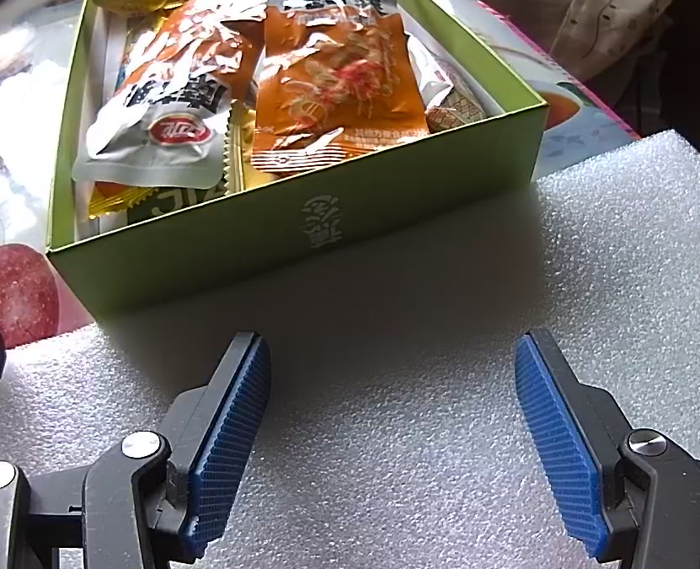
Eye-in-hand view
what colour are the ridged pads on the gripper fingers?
The ridged pads are blue.
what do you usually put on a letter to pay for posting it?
a postage stamp
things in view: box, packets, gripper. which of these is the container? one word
Box
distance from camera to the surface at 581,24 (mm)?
486
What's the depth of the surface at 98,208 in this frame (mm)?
149
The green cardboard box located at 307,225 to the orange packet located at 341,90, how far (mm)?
47
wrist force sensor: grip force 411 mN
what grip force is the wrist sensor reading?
The grip force reads 411 mN.
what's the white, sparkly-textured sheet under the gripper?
a sheet of packing foam
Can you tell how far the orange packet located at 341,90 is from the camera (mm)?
153
